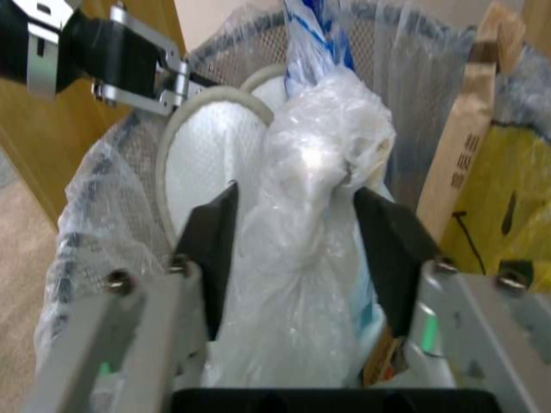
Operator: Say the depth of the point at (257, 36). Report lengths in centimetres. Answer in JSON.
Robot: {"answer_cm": 20.0}
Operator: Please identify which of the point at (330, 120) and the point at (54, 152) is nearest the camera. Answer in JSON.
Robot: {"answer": "point at (330, 120)"}
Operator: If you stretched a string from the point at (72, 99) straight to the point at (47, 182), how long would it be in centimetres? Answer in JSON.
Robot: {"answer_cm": 11.6}
